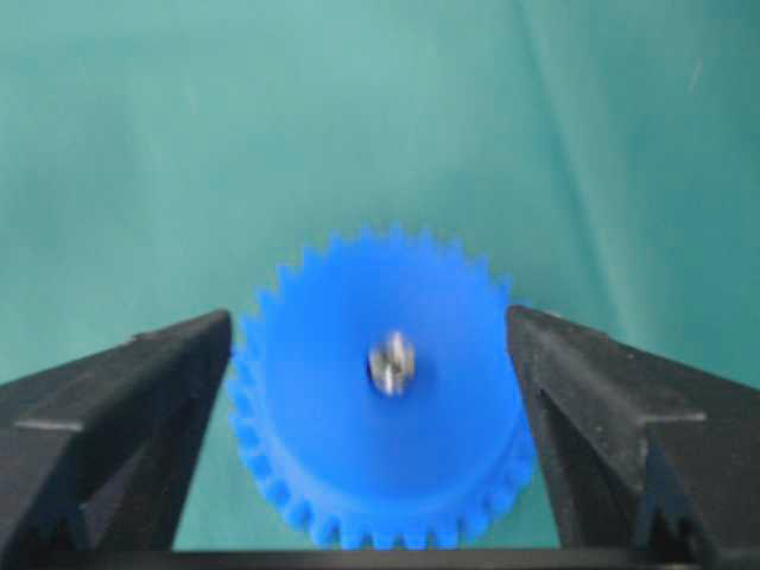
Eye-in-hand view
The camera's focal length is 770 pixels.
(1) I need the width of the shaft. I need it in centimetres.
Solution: 1.2 centimeters
